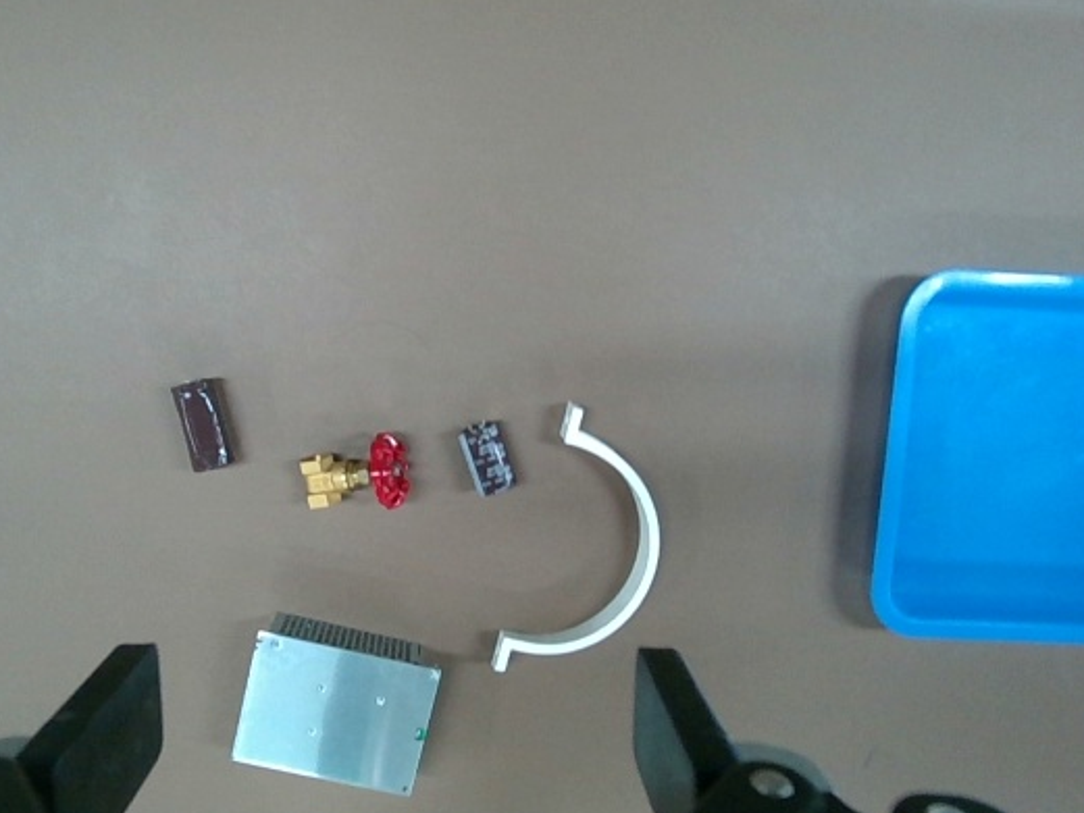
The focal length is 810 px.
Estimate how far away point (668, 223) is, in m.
0.571
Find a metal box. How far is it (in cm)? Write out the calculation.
Pixel: (338, 701)
Opposite edges: (249, 684), (430, 724)
Span in the image = √((430 - 249)² + (724 - 684)²) = 185 px
Physical span ≈ 12.9 cm
Distance from the camera = focal length × physical span / span in the image = 810 × 12.9 / 185 = 56.5 cm
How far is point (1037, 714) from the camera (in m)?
0.619
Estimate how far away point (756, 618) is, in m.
0.604
